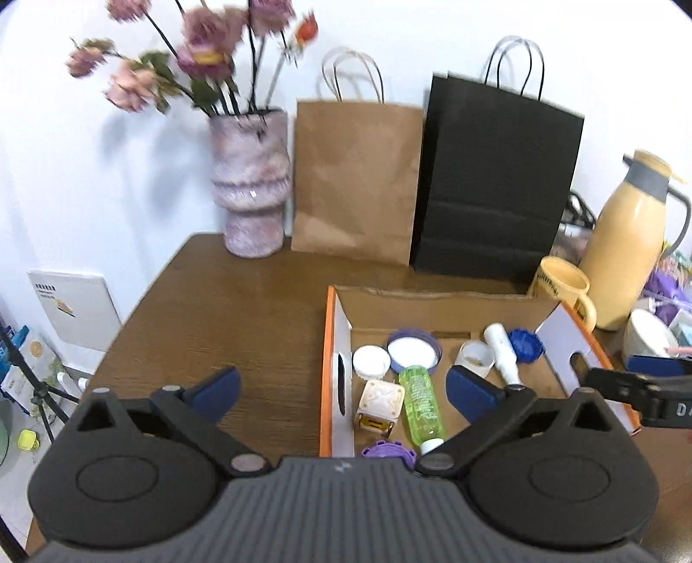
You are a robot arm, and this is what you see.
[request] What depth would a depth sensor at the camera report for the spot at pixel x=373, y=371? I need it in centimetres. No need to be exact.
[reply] 34cm
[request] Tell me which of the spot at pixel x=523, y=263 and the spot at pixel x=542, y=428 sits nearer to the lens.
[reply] the spot at pixel x=542, y=428
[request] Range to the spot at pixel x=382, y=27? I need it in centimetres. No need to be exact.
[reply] 39cm
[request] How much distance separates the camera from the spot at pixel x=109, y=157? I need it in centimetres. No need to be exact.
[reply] 52cm
